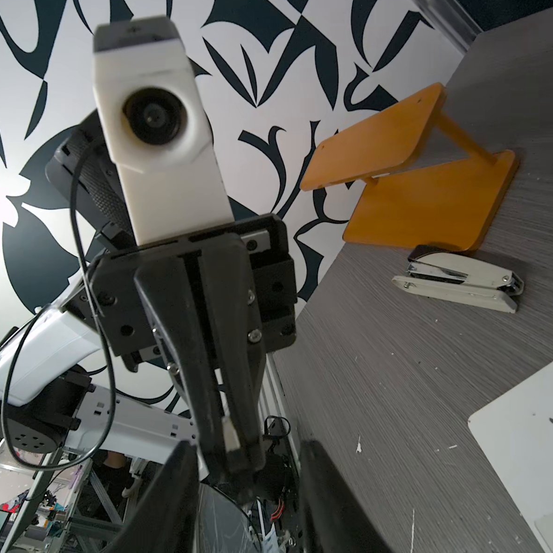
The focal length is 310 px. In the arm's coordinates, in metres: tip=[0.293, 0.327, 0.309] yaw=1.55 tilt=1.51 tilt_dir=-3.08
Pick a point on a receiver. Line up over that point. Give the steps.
Receiver: at (231, 434)
Going straight down, the gripper lands at: (255, 454)
Offset right in the image ≈ 0.000 m
Offset up in the image ≈ 0.003 m
Image right, in the arm's axes = (cos(yaw), sin(yaw)) = (cos(1.55), sin(1.55)) = (0.021, 1.000)
Image up, in the arm's axes = (-sin(yaw), cos(yaw)) = (-1.000, 0.021)
Move = offset right × image right + offset up × image up = 0.000 × (0.021, 1.000) + 0.003 × (-1.000, 0.021) = (-0.003, 0.000) m
Target = tip + move = (0.293, 0.327) + (-0.003, 0.000) = (0.290, 0.327) m
Distance to move = √((-0.003)² + 0.000²) = 0.003 m
Lined up to begin with (within 0.02 m)? 0.003 < 0.02, so yes
